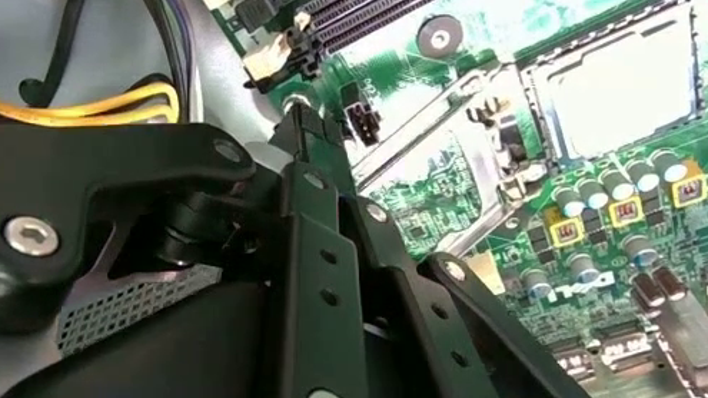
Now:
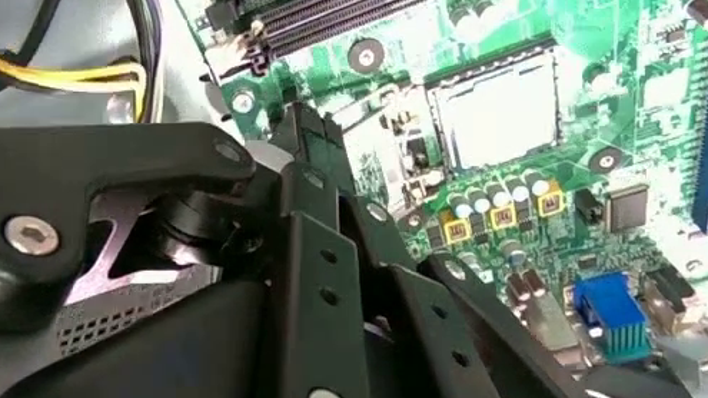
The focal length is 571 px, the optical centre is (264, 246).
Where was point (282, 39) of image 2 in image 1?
[334, 30]
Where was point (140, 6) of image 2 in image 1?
[164, 13]
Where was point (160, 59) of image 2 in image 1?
[194, 72]
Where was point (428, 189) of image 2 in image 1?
[528, 186]
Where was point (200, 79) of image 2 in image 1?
[246, 87]
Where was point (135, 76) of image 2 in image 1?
[164, 98]
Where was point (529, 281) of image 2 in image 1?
[663, 282]
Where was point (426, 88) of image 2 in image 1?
[519, 66]
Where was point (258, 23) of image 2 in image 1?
[303, 15]
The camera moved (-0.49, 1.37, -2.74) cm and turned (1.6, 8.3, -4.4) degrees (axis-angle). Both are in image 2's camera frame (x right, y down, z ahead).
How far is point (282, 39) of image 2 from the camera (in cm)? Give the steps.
In image 1: (334, 30)
Lens distortion: small
With the camera's turn undone = (334, 30) rotated by (-1.6, -8.3, 4.4) degrees = (266, 53)
Parallax in x = 266 - 282 = -16 px
Pixels from centre = 266 - 264 = 2 px
Depth = (focal length × move right - pixels from centre × move ahead) / parallax = (571 × (-0.49) - 2 × (-2.74)) / (-16) = (-279.79 - (-5.48)) / (-16) = -274.31 / (-16) = 17.1 cm
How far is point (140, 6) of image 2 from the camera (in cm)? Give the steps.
In image 1: (164, 13)
Lens distortion: small
With the camera's turn undone = (164, 13) rotated by (-1.6, -8.3, 4.4) degrees = (96, 13)
Parallax in x = 96 - 140 = -44 px
Pixels from centre = 96 - 264 = -168 px
Depth = (focal length × move right - pixels from centre × move ahead) / parallax = (571 × (-0.49) - (-168) × (-2.74)) / (-44) = (-279.79 - 460.32) / (-44) = -740.11 / (-44) = 16.8 cm
